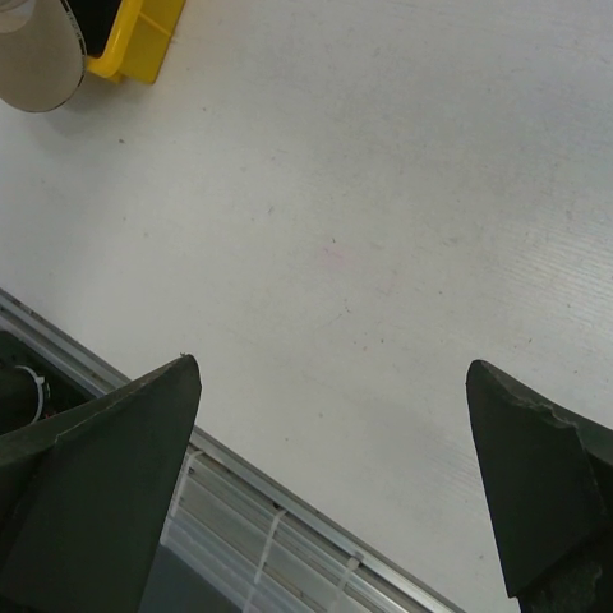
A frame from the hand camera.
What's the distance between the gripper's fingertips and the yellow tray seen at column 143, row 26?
roughly 44 centimeters

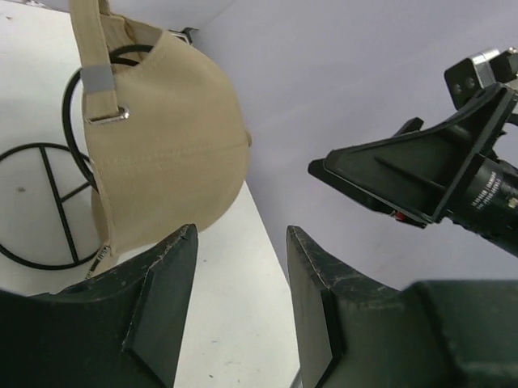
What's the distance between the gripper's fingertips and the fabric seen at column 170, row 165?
roughly 8 centimeters

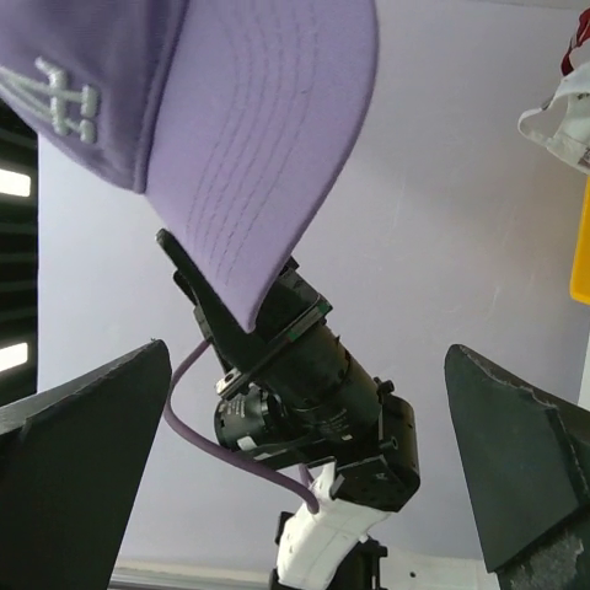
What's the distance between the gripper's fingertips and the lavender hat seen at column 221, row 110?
roughly 8 centimeters

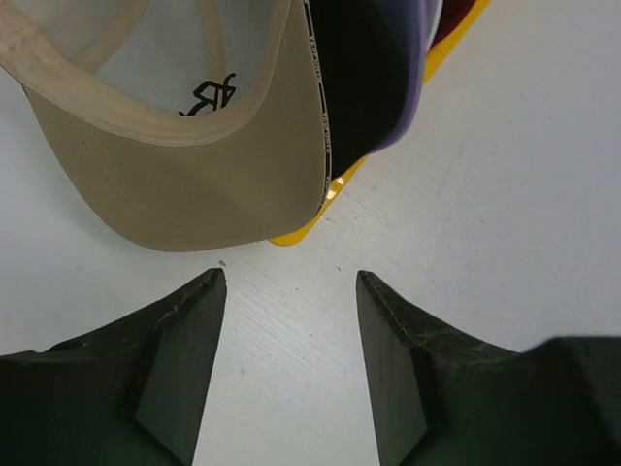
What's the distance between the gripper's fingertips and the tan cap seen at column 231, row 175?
roughly 12 centimeters

